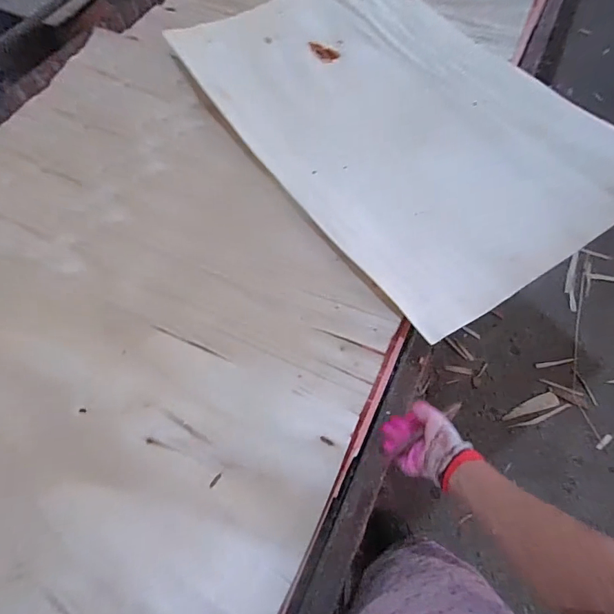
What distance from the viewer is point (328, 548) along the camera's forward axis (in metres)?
0.65

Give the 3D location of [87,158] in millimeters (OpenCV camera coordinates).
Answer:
(-602, -407, 1105)

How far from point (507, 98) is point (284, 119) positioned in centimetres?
61.9

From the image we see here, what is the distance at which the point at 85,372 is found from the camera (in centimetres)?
80.0

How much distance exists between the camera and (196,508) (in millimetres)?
658

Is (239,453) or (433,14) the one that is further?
(433,14)

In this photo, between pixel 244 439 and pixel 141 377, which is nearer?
pixel 244 439

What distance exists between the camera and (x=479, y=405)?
1.44 meters

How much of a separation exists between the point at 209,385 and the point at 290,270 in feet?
0.97

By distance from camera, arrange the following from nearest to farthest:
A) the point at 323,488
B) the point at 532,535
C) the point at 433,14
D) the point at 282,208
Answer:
the point at 532,535 < the point at 323,488 < the point at 282,208 < the point at 433,14

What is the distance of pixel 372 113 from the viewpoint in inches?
43.93

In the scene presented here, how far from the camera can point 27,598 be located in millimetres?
620

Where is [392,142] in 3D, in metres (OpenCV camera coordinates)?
(0.239, -0.456, 1.088)

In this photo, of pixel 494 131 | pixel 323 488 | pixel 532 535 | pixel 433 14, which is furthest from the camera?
pixel 433 14

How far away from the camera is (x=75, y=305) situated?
0.88 metres

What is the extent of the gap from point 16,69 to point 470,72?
1.31 metres

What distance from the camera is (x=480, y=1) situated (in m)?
1.30

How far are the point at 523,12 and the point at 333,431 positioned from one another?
149.1cm

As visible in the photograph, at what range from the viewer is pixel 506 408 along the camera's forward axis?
1.41m

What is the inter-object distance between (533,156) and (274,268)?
0.71m

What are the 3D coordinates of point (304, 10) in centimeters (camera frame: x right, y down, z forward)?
(-0.7, -97.8, 131.4)

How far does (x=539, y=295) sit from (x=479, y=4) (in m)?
1.08

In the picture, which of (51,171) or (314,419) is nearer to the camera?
(314,419)
